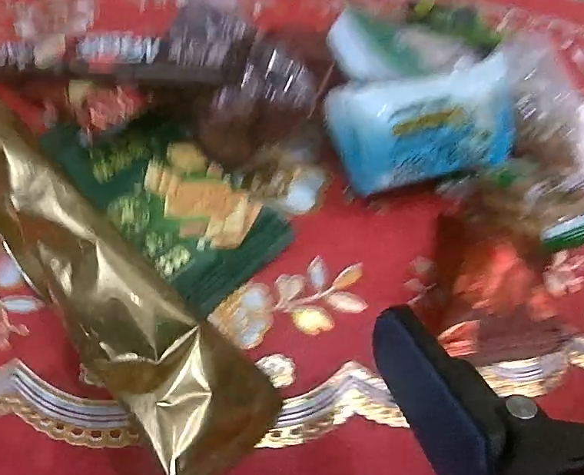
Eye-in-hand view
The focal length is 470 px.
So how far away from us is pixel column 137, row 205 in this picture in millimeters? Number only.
151
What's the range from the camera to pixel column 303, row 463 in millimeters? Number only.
129
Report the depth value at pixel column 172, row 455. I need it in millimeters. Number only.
94
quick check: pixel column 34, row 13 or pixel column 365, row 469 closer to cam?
pixel column 365, row 469
